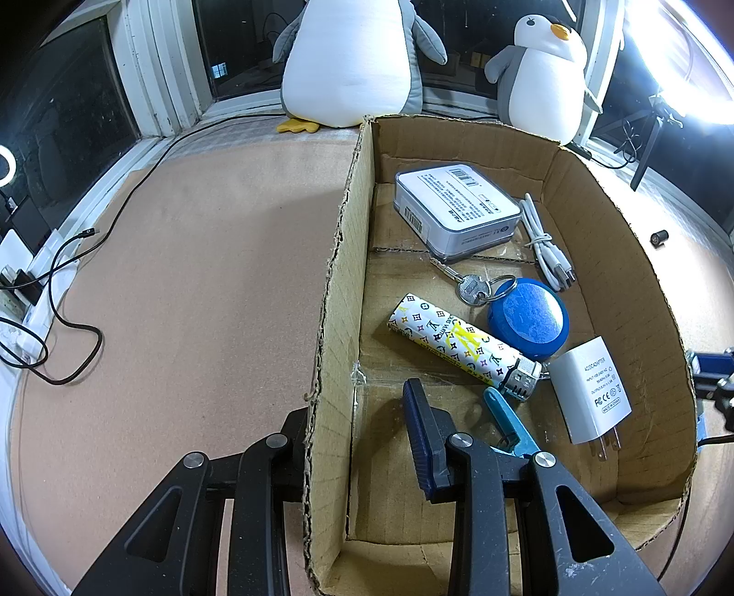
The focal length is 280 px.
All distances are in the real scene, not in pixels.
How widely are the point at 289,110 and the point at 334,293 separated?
32.2cm

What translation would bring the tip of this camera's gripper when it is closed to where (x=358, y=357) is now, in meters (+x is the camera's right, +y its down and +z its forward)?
(-0.005, -0.012, 0.011)

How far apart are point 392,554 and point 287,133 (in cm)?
40.4

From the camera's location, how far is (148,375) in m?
0.14

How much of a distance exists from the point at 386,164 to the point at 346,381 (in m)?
0.18

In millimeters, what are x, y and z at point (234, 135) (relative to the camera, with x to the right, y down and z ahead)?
(-190, -251, 310)

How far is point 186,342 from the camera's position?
15.0 centimetres

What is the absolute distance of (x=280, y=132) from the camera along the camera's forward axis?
11.71 inches

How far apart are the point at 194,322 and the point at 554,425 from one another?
219mm

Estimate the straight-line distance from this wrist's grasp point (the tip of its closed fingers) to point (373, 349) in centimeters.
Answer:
2.1

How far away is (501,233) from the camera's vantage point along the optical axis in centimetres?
16.6

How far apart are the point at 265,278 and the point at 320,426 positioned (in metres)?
0.12

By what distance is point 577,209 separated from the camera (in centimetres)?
16.1

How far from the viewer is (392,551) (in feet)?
0.29

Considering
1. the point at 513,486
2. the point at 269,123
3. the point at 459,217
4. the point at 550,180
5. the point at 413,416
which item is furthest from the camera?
the point at 269,123

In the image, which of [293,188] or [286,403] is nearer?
[286,403]

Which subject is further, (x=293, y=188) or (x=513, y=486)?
(x=293, y=188)

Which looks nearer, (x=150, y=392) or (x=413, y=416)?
(x=413, y=416)

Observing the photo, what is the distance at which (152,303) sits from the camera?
16.5 cm

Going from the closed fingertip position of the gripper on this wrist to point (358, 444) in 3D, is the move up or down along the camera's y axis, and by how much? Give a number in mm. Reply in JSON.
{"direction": "down", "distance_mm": 25}

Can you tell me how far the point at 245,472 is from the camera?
6.2cm

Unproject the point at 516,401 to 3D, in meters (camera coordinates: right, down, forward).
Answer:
(0.074, 0.045, 0.123)

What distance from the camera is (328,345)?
0.281 feet

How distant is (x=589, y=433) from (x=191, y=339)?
22.5cm

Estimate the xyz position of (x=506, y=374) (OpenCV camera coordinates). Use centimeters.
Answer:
(6.5, 2.9, 12.1)

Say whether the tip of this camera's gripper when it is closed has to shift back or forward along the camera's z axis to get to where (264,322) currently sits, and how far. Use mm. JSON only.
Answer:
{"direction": "forward", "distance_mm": 26}

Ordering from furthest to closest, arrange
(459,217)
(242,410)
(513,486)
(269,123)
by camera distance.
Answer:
(269,123), (459,217), (242,410), (513,486)
